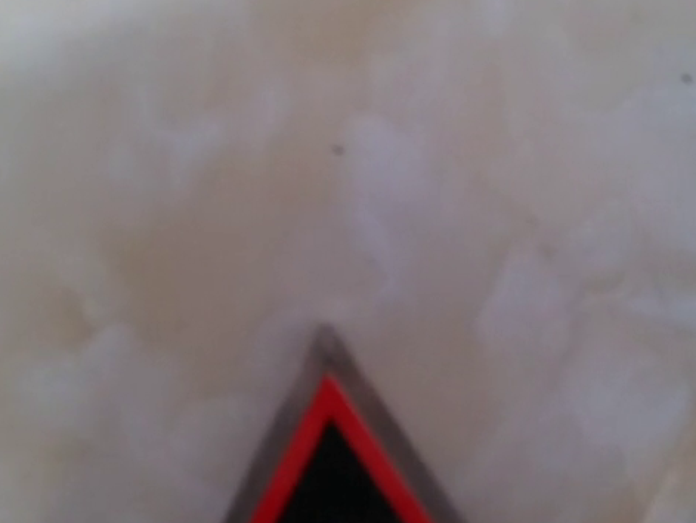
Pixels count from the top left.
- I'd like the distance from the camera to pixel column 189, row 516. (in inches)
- 3.7 inches
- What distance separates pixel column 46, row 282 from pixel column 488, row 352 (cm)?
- 5.7 centimetres
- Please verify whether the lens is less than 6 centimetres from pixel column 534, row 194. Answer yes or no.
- no
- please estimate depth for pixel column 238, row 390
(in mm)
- 93 millimetres
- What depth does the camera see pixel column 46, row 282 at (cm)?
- 9.2 centimetres
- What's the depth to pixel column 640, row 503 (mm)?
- 94 millimetres
